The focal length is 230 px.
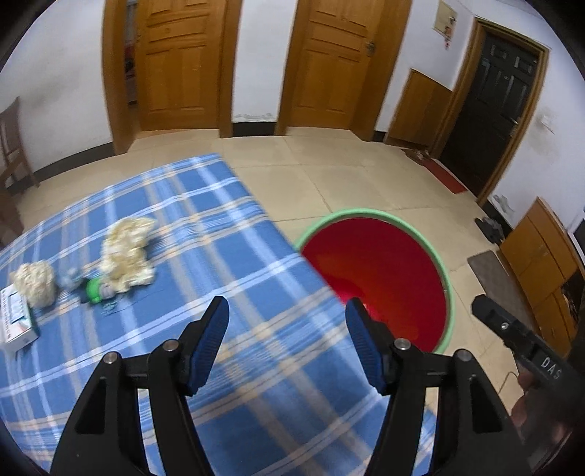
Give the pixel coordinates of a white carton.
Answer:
(17, 322)

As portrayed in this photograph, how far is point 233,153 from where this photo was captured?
1.41 metres

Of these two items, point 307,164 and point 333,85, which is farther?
point 333,85

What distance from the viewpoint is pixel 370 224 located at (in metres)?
0.33

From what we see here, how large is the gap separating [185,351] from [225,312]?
4.1 cm

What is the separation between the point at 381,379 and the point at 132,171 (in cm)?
163.1

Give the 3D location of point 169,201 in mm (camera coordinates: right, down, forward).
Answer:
(-154, -52, 256)

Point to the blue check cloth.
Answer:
[205, 234]

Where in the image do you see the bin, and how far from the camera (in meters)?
(384, 271), 0.387 meters

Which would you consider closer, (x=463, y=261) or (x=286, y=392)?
(x=286, y=392)

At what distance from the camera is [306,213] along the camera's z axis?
1.11 metres

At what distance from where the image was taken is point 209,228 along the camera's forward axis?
0.24 metres

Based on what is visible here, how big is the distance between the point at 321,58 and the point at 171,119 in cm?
136.7

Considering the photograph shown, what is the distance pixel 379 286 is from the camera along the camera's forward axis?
41.7 centimetres

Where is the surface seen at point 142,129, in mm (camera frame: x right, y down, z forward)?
(-1331, -1019, 1525)

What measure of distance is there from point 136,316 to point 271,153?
58.05 inches

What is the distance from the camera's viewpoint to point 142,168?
1.20 meters

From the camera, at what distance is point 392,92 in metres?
1.58

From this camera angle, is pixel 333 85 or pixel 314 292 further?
pixel 333 85

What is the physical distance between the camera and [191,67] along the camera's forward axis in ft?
4.00
